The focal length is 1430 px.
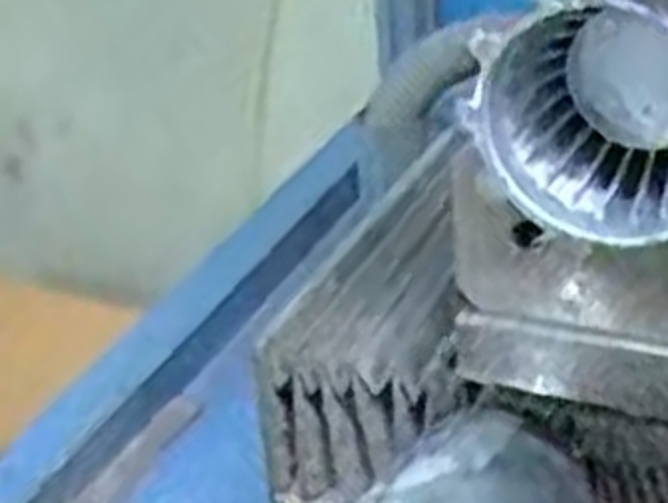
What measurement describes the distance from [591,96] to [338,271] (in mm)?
220

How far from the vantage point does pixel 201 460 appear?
93.7cm

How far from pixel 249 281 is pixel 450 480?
508 mm

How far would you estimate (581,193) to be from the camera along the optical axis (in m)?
0.531

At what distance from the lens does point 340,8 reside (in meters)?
1.568

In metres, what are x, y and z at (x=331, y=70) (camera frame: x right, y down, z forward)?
(-0.003, -0.202, 1.590)

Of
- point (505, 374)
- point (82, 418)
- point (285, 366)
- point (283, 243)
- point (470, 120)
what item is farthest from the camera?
point (283, 243)

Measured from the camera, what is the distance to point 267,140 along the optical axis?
1.613 meters

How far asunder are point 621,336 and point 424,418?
12.8 centimetres

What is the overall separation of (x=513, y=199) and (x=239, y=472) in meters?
0.426

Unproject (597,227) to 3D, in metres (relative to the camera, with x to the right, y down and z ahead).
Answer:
(0.097, -0.009, 0.526)

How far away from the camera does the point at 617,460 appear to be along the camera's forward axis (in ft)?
2.013

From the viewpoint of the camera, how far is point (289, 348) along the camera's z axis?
663 mm

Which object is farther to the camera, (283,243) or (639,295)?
(283,243)

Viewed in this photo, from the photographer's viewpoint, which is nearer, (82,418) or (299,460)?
(299,460)

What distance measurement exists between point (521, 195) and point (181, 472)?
491 mm

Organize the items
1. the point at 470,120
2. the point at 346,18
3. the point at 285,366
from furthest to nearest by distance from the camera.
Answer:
the point at 346,18 → the point at 285,366 → the point at 470,120

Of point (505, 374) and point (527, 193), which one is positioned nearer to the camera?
point (527, 193)

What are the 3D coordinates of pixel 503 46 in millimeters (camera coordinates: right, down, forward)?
(59, -70, 489)

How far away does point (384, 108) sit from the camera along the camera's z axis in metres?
1.119

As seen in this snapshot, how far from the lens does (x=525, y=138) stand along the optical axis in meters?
0.530

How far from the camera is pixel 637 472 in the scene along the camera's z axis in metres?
0.604

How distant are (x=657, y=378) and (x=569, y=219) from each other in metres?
0.071
